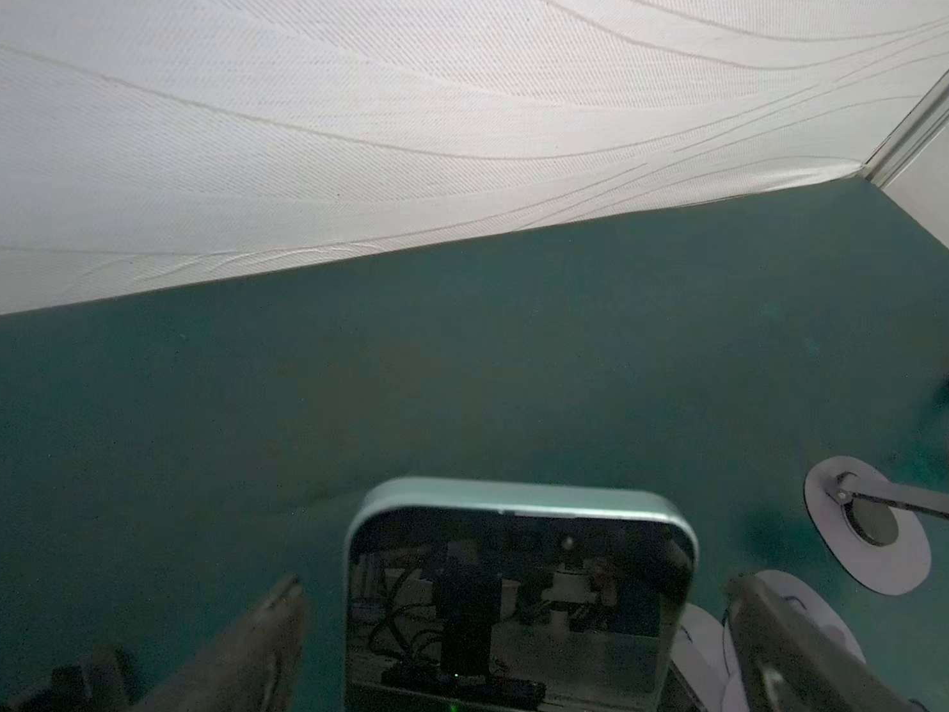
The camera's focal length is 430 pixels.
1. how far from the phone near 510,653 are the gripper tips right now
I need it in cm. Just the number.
0.8
